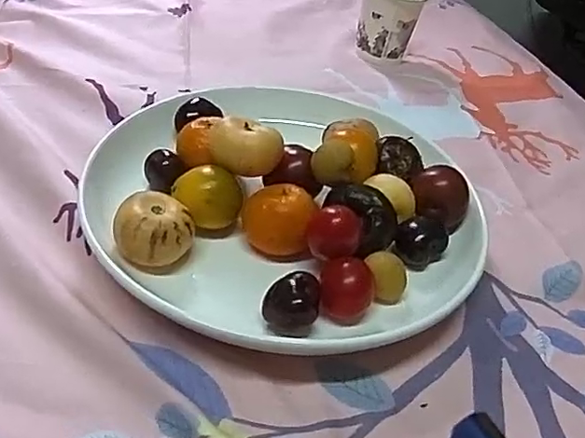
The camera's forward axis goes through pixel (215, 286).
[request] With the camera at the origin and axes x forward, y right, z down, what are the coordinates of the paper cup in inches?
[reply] (20.9, 6.8, -9.3)
